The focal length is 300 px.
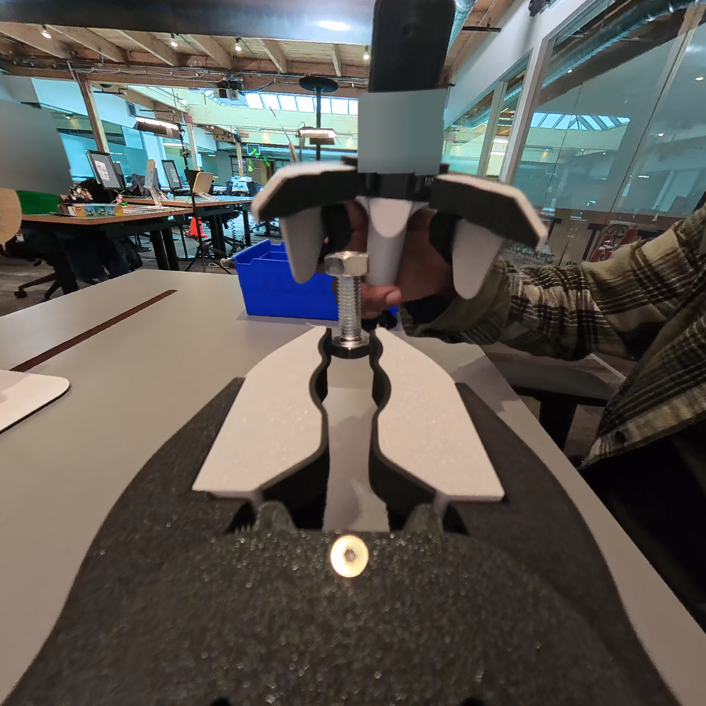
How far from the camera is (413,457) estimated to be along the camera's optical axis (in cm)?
7.1

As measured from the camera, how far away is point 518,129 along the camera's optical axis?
341.7 cm

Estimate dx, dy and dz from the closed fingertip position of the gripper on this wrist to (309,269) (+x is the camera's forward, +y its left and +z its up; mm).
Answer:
(36, 26, 41)

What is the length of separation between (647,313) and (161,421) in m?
0.51

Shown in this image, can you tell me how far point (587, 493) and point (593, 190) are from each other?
3.75m

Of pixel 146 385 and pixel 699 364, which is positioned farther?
pixel 146 385

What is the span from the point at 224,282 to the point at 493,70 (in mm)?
5394

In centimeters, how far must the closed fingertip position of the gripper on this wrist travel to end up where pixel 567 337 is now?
34.1

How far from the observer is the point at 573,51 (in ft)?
9.90

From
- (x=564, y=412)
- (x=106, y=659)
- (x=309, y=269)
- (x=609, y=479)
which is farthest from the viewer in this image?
(x=564, y=412)

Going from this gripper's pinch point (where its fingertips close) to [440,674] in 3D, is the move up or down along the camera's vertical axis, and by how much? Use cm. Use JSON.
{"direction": "down", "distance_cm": 5.1}

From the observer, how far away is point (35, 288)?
269.2 cm

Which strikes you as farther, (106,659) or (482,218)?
(482,218)

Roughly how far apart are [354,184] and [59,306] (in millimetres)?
617

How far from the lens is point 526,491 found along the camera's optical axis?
6.4 centimetres

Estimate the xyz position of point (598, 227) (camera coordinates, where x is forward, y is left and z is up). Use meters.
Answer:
(2.573, -2.132, 1.091)

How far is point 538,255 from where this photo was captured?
3.30 m

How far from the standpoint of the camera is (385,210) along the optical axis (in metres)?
0.19

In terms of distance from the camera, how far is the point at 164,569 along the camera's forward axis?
0.155ft

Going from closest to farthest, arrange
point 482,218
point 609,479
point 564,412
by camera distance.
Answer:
1. point 482,218
2. point 609,479
3. point 564,412

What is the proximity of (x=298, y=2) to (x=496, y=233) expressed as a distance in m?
4.68

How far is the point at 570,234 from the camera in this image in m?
2.88

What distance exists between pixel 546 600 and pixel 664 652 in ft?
0.69

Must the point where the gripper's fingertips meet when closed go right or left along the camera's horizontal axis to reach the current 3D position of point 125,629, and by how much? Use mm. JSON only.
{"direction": "left", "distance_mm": 31}

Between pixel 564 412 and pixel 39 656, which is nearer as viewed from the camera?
pixel 39 656

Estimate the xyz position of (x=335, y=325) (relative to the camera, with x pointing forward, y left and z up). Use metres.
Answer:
(0.512, 0.030, 0.047)

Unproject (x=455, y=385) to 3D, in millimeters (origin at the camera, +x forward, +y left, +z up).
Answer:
(93, -32, -10)
